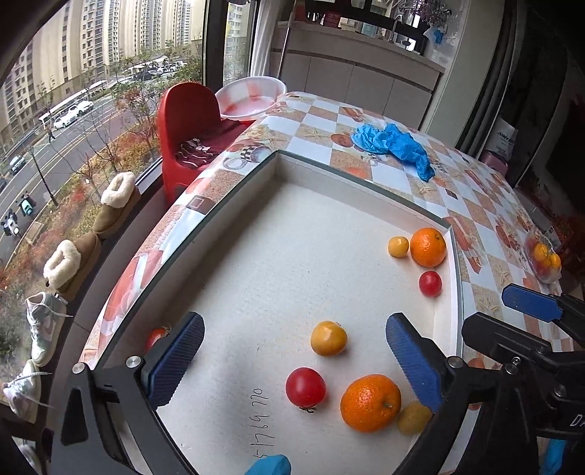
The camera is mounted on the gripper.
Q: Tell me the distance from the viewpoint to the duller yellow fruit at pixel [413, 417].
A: 100mm
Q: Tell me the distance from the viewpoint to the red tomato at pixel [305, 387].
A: 106mm
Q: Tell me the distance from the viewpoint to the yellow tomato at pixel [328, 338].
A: 131mm
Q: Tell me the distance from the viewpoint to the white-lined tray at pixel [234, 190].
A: 180mm
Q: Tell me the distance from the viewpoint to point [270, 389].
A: 120mm
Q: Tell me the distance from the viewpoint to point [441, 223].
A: 206mm
